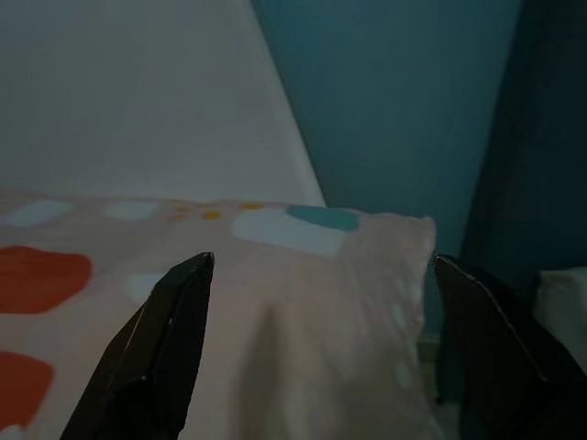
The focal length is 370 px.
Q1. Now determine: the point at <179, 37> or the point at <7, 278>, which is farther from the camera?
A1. Comparing the point at <7, 278> and the point at <179, 37>, the more distant object is the point at <179, 37>.

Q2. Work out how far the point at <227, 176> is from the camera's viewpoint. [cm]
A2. The camera's distance to the point at <227, 176> comes out to 35.9 centimeters.

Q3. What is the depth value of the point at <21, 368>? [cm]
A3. The point at <21, 368> sits 16.4 centimeters from the camera.

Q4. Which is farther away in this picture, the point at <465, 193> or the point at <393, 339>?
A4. Of the point at <465, 193> and the point at <393, 339>, the more distant from the viewpoint is the point at <465, 193>.

